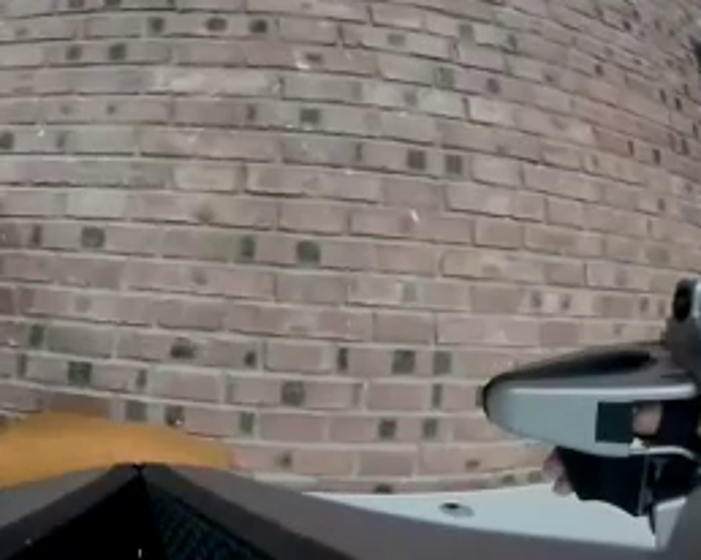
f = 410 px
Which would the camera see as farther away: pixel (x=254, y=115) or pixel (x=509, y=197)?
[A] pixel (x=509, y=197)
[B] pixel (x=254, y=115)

A

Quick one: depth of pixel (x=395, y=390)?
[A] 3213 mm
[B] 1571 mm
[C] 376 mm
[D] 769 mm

D

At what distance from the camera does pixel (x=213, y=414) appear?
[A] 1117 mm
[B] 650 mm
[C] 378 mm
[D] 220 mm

B

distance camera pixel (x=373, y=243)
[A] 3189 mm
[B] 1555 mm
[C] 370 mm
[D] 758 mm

D

